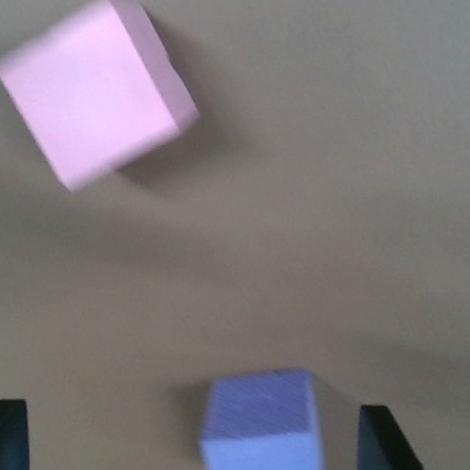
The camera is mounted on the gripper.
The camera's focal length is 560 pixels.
Q1. If the purple block located at (x=263, y=464) and the pink block located at (x=96, y=87) were packed in a box in reverse order from how the photo shows them, which side would the pink block located at (x=96, y=87) be on, left or right?
A1. Right

Q2. If the purple block located at (x=263, y=464) rolls and bumps the pink block located at (x=96, y=87), does the pink block located at (x=96, y=87) get pushed left or right as the camera sees it?
A2. Left

Q3. Treating the image as a 2D array with row 0 at the bottom, is the pink block located at (x=96, y=87) in a higher-numbered row than the purple block located at (x=263, y=464)?
A3. Yes

